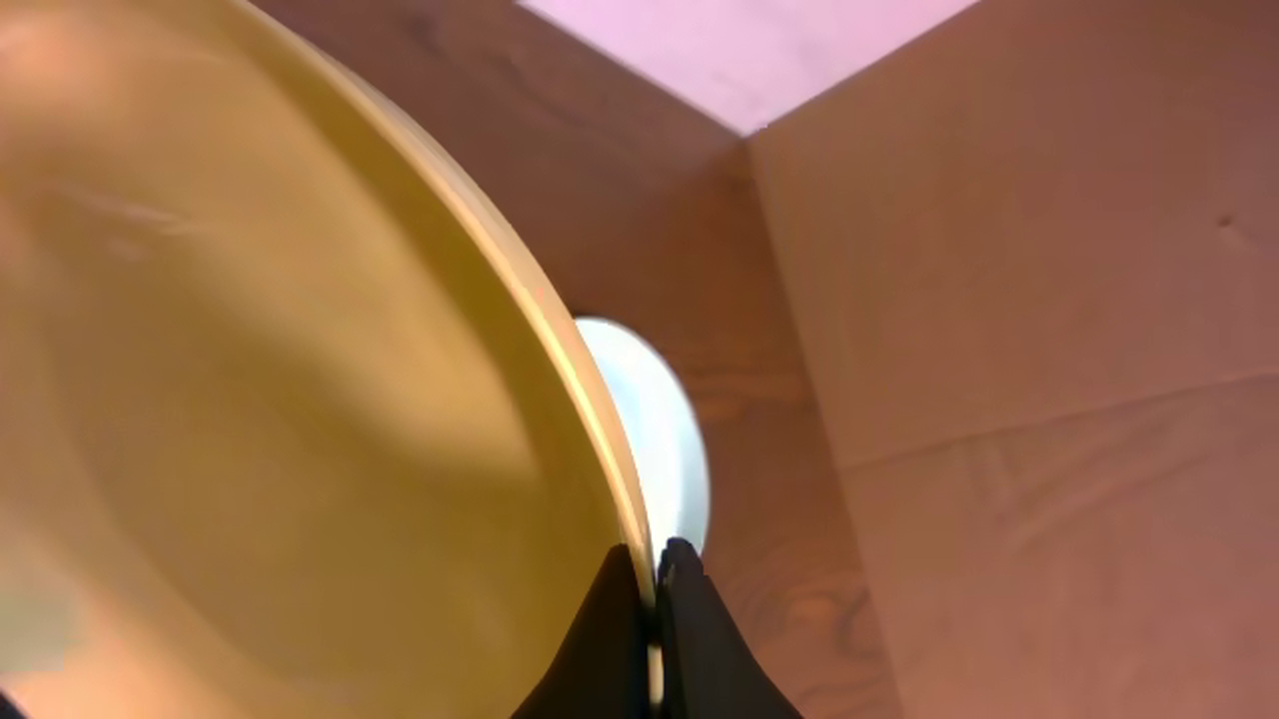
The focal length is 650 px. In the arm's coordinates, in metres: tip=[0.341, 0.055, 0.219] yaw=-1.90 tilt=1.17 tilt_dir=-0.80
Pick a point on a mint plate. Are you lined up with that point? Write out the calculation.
Mint plate: pixel (660, 440)
Spot straight below the gripper: (478, 620)
Gap right in the picture ~ 0.255 m
Gap up in the picture ~ 0.170 m
Picture right, in the arm's axes = (cos(yaw), sin(yaw)) = (cos(-1.90), sin(-1.90)) = (-0.323, -0.946)
Picture up, in the arm's axes = (-sin(yaw), cos(yaw)) = (0.946, -0.323)
Move = gap right * picture right + gap up * picture up = 0.255 * (-0.323, -0.946) + 0.170 * (0.946, -0.323) = (0.078, -0.296) m
Target = tip + move = (0.341, 0.055) + (0.078, -0.296) = (0.419, -0.241) m
Distance to move = sqrt(0.078**2 + (-0.296)**2) = 0.306 m
Lined up (within 0.02 m)? 0.306 >= 0.02, so no
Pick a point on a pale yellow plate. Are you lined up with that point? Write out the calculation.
Pale yellow plate: pixel (258, 400)
Spot straight below the gripper: (478, 620)
Gap right in the picture ~ -0.042 m
Gap up in the picture ~ 0.035 m
Picture right, in the arm's axes = (cos(yaw), sin(yaw)) = (cos(-1.90), sin(-1.90)) = (-0.323, -0.946)
Picture up, in the arm's axes = (-sin(yaw), cos(yaw)) = (0.946, -0.323)
Move = gap right * picture right + gap up * picture up = -0.042 * (-0.323, -0.946) + 0.035 * (0.946, -0.323) = (0.047, 0.028) m
Target = tip + move = (0.341, 0.055) + (0.047, 0.028) = (0.388, 0.083) m
Distance to move = sqrt(0.047**2 + 0.028**2) = 0.055 m
Lined up (within 0.02 m)? 0.055 >= 0.02, so no
